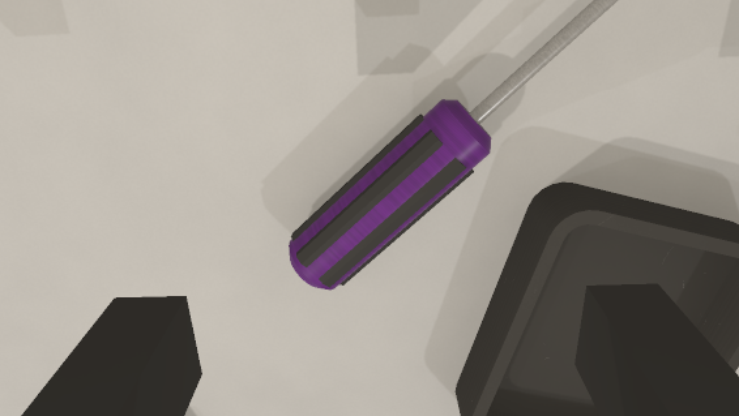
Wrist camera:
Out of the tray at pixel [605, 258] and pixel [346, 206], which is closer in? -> pixel [346, 206]
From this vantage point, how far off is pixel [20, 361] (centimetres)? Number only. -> 19.5
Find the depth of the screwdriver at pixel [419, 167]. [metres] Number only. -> 0.145
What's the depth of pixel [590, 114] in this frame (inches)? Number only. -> 6.3
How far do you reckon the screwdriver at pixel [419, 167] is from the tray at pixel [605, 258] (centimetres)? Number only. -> 7.8
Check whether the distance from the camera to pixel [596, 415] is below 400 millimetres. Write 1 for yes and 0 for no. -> 1
